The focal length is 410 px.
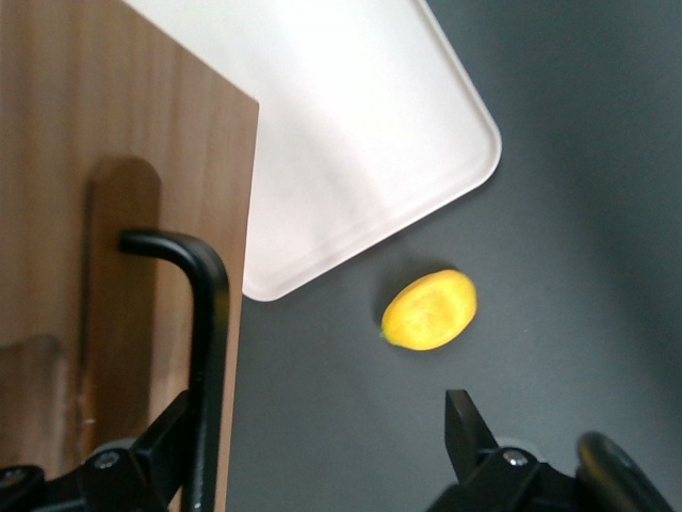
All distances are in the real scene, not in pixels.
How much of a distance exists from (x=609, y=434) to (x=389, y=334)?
0.705 ft

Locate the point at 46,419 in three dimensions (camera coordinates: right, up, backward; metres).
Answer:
(-0.085, -0.047, -0.116)

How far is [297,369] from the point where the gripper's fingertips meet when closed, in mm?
255

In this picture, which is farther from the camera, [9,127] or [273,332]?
[273,332]

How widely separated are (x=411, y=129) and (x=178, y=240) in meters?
0.28

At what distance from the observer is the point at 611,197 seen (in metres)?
0.34

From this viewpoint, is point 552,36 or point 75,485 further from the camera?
point 552,36

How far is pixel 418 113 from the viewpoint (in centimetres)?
35.2

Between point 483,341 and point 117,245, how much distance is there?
31.5 cm

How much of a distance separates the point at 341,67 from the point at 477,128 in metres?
0.13

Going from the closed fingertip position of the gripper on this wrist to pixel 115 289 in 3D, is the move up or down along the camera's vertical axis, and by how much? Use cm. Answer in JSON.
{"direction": "up", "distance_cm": 4.2}

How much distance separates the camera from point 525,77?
1.101ft

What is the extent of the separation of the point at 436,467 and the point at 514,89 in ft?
1.14

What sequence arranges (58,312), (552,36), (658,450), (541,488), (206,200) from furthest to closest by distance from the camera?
(658,450) → (552,36) → (206,200) → (58,312) → (541,488)

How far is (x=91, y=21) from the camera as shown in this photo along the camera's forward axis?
0.388 feet

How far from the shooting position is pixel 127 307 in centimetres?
14.0

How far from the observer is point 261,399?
1.349ft

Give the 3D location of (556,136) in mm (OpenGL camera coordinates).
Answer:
(174, 99, -336)

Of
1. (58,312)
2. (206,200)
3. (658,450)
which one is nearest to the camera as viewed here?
(58,312)

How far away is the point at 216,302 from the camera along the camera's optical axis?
121 millimetres

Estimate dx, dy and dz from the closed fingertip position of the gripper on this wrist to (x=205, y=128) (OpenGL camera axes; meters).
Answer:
(-0.050, 0.107, -0.019)

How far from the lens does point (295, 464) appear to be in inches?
16.25

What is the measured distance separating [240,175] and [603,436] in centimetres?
36.4

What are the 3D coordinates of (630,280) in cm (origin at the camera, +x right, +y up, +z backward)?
(23.7, -2.0, -33.9)

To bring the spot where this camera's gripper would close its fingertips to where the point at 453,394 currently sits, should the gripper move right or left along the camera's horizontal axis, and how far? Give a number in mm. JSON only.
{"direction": "right", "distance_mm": 44}

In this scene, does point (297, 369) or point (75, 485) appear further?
point (297, 369)

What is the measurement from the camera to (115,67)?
12.7 centimetres
